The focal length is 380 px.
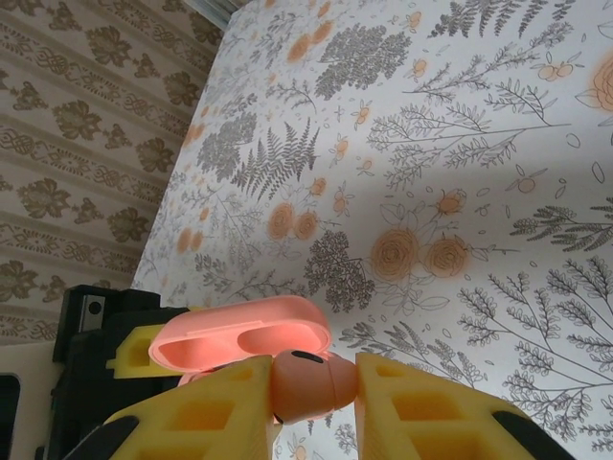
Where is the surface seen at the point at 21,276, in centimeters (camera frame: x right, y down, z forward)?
(-46.6, 7.6, 59.9)

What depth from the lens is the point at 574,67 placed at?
0.225m

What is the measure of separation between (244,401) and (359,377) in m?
0.025

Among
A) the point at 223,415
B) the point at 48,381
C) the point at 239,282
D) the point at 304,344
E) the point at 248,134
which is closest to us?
the point at 223,415

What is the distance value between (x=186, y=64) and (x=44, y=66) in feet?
0.783

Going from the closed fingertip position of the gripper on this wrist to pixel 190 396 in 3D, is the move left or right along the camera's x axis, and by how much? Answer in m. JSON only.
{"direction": "left", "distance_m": 0.024}

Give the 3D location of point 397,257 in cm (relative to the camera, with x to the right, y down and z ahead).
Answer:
(6.5, 2.0, 27.3)

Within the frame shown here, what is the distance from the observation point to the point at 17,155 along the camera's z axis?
1.898 ft

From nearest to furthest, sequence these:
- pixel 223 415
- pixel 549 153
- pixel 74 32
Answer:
1. pixel 223 415
2. pixel 549 153
3. pixel 74 32

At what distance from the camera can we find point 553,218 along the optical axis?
20.8 cm

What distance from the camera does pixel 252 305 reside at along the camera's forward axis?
0.378 feet

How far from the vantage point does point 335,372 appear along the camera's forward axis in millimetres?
86

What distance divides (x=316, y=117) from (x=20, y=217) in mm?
515

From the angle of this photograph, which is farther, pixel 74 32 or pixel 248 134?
pixel 74 32

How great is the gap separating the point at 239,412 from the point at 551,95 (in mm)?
258

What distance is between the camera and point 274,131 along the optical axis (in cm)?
45.5

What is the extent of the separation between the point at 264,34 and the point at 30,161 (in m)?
0.423

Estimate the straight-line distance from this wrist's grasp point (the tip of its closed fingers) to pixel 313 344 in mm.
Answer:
21

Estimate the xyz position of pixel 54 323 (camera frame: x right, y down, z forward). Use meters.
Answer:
(-0.437, 0.160, 0.633)

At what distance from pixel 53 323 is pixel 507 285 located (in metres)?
0.704

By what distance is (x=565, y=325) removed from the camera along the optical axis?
0.188 meters

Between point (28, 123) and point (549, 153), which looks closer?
point (549, 153)

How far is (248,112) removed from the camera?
521mm

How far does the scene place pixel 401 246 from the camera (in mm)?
274

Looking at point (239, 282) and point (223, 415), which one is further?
point (239, 282)

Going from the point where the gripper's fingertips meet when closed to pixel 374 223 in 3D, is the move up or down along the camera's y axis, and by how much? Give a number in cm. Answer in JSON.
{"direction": "up", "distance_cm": 4.0}

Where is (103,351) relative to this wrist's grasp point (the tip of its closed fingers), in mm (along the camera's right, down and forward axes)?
(-85, 14, 58)
